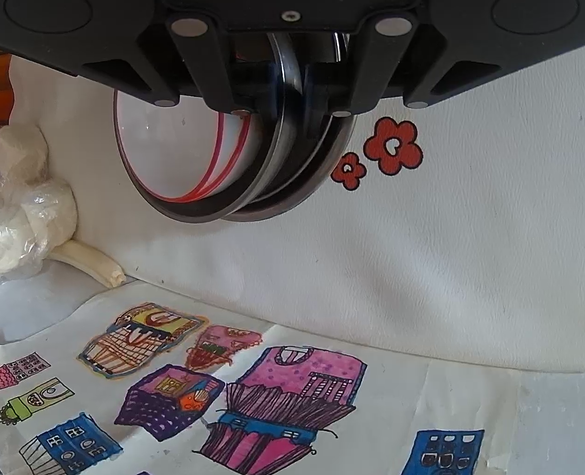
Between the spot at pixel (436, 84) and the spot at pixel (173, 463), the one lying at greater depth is the spot at pixel (173, 463).
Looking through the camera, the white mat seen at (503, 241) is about 162 millimeters away.
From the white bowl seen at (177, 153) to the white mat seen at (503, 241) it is 173 millimeters.
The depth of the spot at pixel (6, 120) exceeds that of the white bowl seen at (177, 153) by 439 millimeters.
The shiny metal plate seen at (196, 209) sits 164 millimeters from the camera.
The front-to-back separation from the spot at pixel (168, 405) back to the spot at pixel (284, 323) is 69 millimeters.
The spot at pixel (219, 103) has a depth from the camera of 95 millimeters.
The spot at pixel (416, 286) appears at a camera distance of 196 millimeters.
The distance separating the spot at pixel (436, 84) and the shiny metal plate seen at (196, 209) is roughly 121 millimeters.
